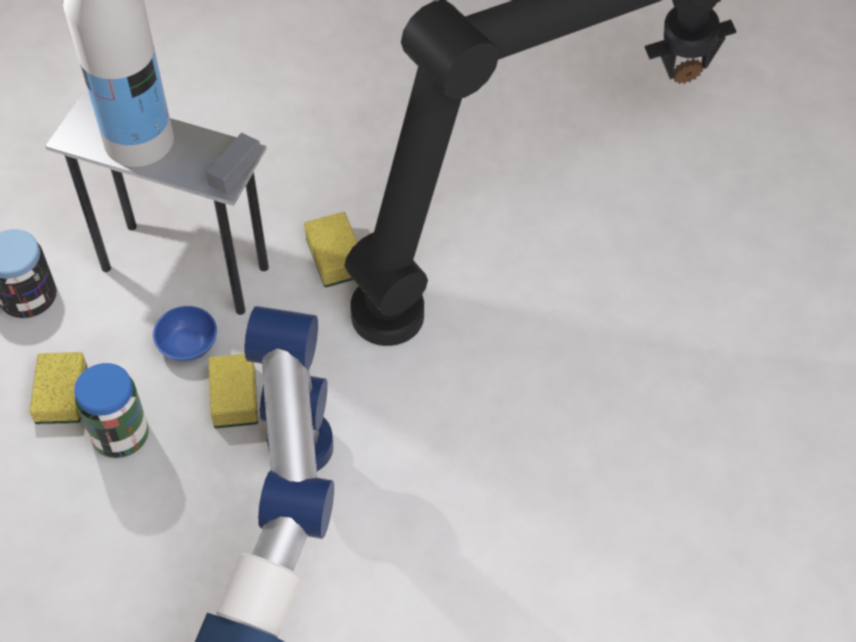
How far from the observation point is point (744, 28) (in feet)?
7.331

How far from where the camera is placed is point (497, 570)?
171.3cm

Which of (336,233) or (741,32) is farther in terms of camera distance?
(741,32)

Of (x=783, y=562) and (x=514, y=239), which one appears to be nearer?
(x=783, y=562)

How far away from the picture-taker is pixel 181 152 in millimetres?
1747

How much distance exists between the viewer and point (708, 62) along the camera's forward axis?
1.931 m

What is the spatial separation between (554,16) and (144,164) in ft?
1.759

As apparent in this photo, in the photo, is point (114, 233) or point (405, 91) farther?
point (405, 91)

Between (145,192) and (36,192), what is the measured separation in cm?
16.0

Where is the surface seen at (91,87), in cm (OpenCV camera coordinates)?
(-39.4, -27.3, 163.3)

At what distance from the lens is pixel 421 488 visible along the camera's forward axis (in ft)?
5.826

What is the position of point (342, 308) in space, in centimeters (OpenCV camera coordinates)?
(-11.8, -1.7, 193.0)

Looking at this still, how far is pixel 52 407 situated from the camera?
1805 mm

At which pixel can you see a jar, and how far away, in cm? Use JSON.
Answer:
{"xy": [111, 410], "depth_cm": 170.3}

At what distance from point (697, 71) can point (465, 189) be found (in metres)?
0.370

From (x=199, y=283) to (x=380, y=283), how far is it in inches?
11.95

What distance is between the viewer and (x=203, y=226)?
2.009 m

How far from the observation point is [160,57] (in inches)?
86.48
